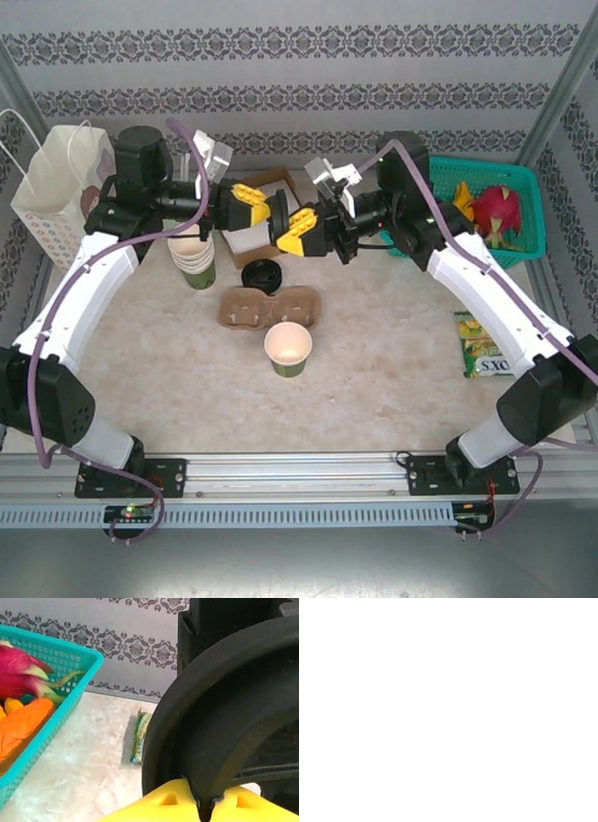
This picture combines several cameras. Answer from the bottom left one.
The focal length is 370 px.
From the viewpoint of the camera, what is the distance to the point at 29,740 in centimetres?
55.1

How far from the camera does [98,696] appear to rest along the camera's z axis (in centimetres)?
76.9

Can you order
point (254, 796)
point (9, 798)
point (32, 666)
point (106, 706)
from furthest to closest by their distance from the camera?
point (106, 706), point (32, 666), point (9, 798), point (254, 796)

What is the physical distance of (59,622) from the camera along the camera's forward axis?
781 mm

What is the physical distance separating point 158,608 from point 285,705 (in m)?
0.698

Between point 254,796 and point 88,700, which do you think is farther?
point 88,700

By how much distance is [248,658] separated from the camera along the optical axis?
0.251 ft

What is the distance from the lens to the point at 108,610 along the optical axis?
75.4cm

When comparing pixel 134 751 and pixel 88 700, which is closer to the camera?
pixel 134 751

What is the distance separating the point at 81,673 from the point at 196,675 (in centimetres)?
63.7

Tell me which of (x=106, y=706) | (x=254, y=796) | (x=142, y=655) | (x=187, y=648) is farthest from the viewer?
(x=142, y=655)

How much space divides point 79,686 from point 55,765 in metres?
0.129

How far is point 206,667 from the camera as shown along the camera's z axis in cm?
8.1

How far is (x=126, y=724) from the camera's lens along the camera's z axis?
0.714 metres

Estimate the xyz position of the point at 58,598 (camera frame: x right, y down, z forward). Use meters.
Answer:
(-0.181, -0.226, 0.749)

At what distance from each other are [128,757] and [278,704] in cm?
58.4

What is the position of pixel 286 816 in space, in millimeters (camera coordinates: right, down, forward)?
(28, 22, 74)

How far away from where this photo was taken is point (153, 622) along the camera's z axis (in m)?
0.760

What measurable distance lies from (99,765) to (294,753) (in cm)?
56.0

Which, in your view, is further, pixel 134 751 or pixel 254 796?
pixel 134 751

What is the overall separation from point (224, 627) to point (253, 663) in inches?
2.52

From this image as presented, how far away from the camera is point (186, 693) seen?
0.270ft

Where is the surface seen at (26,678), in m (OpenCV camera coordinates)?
(-0.207, -0.056, 0.656)
